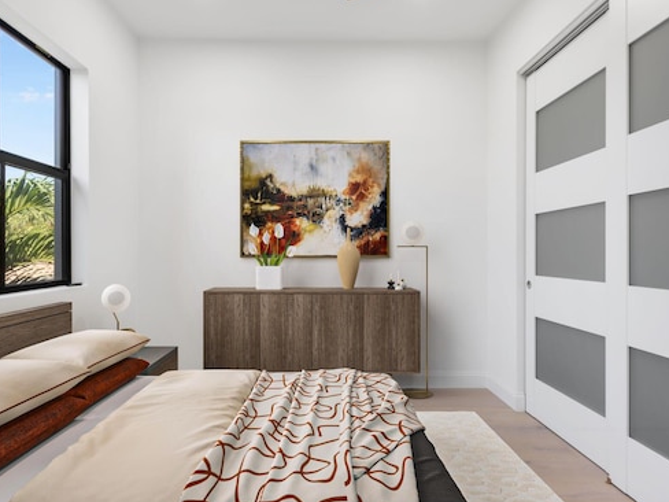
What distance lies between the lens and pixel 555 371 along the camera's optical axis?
340cm

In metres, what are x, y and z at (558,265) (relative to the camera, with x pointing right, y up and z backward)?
(1.42, -0.09, -3.36)

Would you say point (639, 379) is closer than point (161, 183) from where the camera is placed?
Yes

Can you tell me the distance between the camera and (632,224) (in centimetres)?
250

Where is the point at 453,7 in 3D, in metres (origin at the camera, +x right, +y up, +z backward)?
(0.87, 1.79, -3.90)

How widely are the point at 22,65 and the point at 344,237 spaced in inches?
102

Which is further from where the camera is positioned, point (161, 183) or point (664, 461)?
point (161, 183)

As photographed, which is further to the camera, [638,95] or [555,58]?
[555,58]

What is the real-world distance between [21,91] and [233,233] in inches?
75.1

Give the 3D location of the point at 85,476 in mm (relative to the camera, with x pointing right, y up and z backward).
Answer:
(-657, -595, -1345)

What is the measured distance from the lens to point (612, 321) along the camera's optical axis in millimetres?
2634

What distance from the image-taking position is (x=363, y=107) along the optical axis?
14.7ft

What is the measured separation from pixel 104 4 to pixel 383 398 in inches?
133

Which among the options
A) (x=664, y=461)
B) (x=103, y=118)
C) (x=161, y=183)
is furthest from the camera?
(x=161, y=183)

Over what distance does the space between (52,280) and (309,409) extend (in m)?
2.13

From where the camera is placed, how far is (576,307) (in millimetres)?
3099

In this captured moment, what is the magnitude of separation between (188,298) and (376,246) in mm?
1660

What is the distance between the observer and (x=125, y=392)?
2313mm

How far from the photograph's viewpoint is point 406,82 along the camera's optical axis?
4.49 m

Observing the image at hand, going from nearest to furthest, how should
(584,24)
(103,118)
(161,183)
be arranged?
(584,24) < (103,118) < (161,183)

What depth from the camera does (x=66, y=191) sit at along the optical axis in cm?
338

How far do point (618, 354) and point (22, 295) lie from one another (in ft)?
9.92

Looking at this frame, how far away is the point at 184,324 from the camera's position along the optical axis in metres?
4.40
